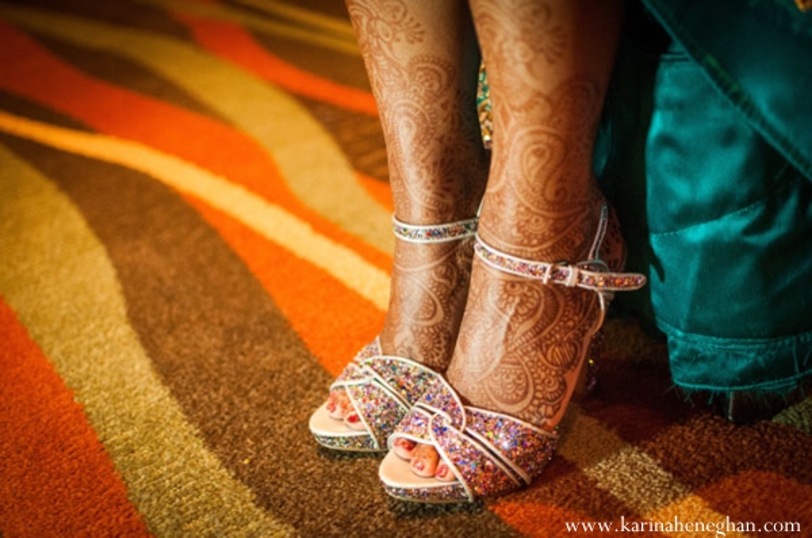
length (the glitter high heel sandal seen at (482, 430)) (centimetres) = 22.2
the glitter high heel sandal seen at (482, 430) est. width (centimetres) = 9.0
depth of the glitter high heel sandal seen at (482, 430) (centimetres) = 73.1
